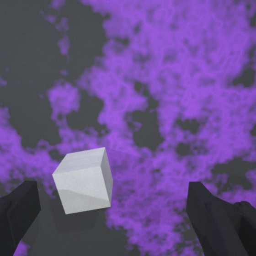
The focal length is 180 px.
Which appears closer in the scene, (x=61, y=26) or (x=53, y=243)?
(x=61, y=26)

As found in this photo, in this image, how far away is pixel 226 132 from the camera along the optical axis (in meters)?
0.137

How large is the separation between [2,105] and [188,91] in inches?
5.19

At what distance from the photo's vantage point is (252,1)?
0.113 metres

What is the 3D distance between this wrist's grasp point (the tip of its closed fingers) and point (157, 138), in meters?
0.052

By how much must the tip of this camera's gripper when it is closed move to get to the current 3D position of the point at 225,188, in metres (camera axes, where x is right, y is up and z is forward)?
(0.091, -0.006, 0.033)

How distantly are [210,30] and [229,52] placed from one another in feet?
0.065

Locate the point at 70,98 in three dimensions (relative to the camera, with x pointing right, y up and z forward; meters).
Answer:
(-0.040, 0.020, 0.127)

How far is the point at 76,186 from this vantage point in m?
0.113

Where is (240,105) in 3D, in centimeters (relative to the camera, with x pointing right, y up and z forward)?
(8.2, 1.6, 13.2)

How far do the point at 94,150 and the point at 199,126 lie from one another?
0.081 m

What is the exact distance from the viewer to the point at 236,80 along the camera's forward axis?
0.127 metres

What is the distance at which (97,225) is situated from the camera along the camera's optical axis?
0.521 feet

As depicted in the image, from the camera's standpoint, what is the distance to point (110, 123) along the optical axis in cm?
13.3

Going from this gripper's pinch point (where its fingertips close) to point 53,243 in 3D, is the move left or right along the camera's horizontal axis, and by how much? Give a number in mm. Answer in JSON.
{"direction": "left", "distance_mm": 58}

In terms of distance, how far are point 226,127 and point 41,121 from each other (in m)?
0.138

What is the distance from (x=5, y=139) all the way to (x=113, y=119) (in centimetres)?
8.1

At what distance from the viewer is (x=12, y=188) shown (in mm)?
146

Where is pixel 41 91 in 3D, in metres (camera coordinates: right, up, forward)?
(-0.060, 0.026, 0.125)

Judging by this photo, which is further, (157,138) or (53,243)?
(53,243)

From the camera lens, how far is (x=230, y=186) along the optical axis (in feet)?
0.495

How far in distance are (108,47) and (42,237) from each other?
0.169 metres

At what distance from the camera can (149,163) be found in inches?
5.63
